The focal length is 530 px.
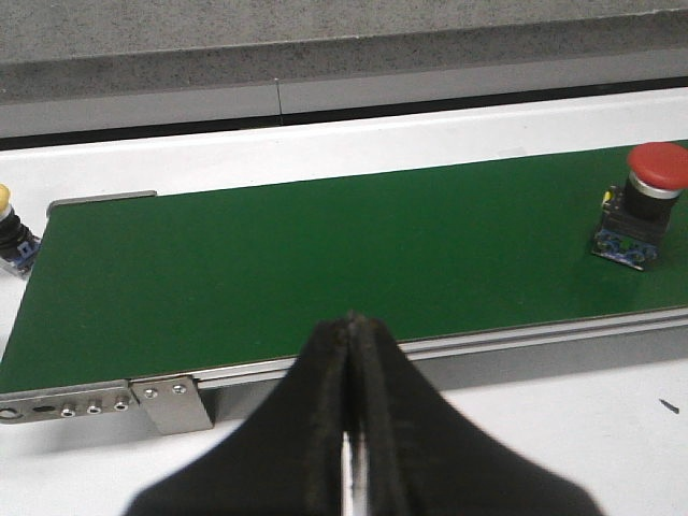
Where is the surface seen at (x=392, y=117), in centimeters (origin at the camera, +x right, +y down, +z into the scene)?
(5.1, -12.5, 56.6)

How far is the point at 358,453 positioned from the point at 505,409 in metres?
0.277

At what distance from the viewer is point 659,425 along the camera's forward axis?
0.337 m

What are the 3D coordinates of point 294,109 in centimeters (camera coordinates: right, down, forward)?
(-5.3, -13.1, 55.3)

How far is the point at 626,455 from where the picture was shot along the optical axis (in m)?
0.325

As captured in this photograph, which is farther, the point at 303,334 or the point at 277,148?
the point at 277,148

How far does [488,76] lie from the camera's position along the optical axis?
555 mm

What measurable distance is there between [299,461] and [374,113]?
1.746 ft

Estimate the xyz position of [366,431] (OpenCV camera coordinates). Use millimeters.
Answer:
(3, 31, 84)

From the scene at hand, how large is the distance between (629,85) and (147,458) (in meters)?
0.595

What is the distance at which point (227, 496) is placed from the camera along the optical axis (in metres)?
0.059

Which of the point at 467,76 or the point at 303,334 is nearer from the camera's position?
the point at 303,334

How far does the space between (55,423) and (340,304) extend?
20.4cm

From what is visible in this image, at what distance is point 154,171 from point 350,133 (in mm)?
199

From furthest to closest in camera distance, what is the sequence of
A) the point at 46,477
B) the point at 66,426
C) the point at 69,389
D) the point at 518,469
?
the point at 66,426
the point at 46,477
the point at 69,389
the point at 518,469

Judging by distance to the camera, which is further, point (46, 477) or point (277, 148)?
point (277, 148)

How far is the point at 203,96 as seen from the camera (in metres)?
0.525

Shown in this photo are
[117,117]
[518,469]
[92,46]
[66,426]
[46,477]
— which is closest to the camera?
[518,469]

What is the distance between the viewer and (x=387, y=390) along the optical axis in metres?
0.083

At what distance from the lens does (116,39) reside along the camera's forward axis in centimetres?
48.9

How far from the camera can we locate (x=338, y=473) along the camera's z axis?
0.245 feet

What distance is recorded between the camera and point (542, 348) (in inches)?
14.78

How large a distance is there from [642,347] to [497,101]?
31.0 cm
